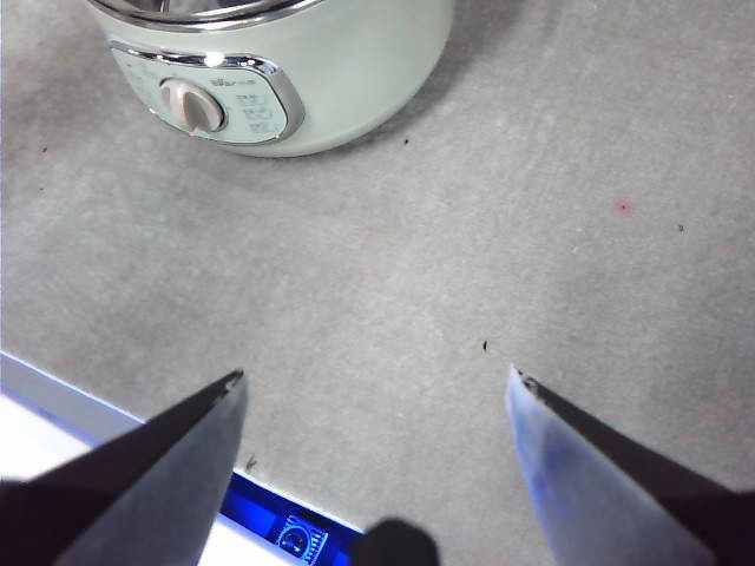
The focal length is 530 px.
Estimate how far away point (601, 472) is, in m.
0.091
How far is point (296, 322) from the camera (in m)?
0.356
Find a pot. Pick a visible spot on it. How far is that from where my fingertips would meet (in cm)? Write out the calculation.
Where the fingertips would meet: pixel (386, 383), depth: about 13.4 cm
Pot: pixel (355, 71), depth: about 32.5 cm
Forward = object depth - fingertip depth = 32.5 - 13.4 = 19.1 cm
Right of the fingertips: about -1.9 cm
Down from the fingertips: about -15.4 cm
Straight-line distance = sqrt(forward^2 + right^2 + down^2) = sqrt(19.1^2 + (-1.9)^2 + (-15.4)^2) = 24.6 cm
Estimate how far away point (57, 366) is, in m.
0.366
